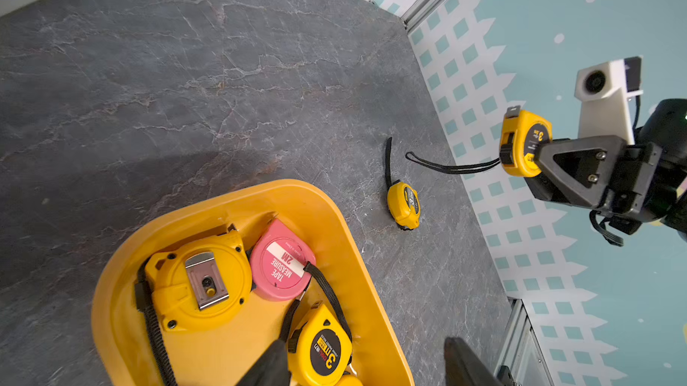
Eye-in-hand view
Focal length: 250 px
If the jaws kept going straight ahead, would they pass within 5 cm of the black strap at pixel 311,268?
no
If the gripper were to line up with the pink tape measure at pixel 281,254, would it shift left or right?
Measured against the claw, the pink tape measure at pixel 281,254 lies left.
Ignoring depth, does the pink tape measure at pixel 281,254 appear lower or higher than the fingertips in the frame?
In the frame, the pink tape measure at pixel 281,254 appears higher than the fingertips.
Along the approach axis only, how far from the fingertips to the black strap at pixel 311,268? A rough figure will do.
Only counting the approach direction, the black strap at pixel 311,268 is forward of the fingertip plane by 5 in.
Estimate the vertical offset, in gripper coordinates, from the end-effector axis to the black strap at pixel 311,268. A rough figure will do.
The TCP, moving up or down in the end effector's frame to center on the black strap at pixel 311,268, needs to go 2 in down.
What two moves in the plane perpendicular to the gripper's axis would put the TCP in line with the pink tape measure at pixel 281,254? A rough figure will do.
The in-plane displacement from the gripper axis to the pink tape measure at pixel 281,254 amounts to 3 in to the left and 2 in down.
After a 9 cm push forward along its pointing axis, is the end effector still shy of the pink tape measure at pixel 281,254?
yes
